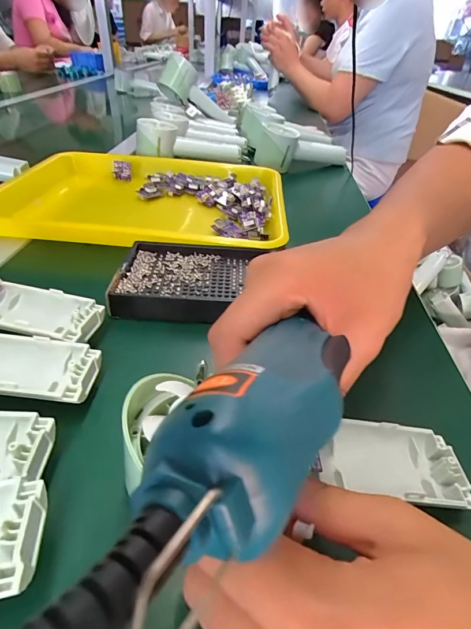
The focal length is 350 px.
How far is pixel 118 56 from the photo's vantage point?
5.978 ft

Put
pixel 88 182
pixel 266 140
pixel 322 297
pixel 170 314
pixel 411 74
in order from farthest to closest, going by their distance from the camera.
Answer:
1. pixel 411 74
2. pixel 266 140
3. pixel 88 182
4. pixel 170 314
5. pixel 322 297

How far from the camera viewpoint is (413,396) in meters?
0.22

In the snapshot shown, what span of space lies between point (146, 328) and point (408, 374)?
0.19 meters

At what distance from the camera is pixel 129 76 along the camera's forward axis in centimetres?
115.3

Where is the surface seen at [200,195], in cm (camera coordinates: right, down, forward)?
(-4.7, -15.8, 47.0)

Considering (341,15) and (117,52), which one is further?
(341,15)

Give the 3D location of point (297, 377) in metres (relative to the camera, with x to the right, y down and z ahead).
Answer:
(0.017, 0.017, 0.098)

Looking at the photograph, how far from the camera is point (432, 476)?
7.65 inches

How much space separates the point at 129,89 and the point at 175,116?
2.479ft

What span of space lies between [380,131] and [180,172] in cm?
83.7

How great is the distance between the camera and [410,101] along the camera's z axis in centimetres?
104.4

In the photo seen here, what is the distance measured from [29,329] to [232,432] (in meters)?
0.20

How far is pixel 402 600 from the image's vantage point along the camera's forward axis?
0.09 m

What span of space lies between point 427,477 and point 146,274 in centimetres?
25.3

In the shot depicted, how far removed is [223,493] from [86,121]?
7.250 feet

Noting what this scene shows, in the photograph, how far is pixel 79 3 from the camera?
6.061 ft

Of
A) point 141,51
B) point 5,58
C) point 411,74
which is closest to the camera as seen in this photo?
point 411,74

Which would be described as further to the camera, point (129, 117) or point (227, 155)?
point (129, 117)

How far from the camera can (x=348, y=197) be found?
2.054ft

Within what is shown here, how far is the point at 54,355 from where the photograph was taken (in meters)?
0.23

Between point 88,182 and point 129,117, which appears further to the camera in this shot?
point 129,117

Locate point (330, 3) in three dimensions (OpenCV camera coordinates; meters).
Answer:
(0.522, -1.706, 1.934)
